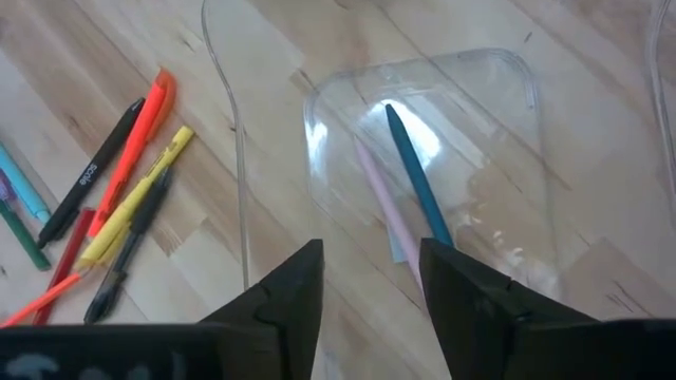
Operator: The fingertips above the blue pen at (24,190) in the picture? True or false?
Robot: False.
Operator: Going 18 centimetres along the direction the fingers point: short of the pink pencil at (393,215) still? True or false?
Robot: False
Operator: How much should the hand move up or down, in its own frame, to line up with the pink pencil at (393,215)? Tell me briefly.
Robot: Go 3.6 centimetres down.
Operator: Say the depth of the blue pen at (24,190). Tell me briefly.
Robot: About 27.5 centimetres from the camera.
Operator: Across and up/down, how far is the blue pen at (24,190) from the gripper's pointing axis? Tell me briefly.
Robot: Go 26.5 centimetres to the left and 3.9 centimetres down.
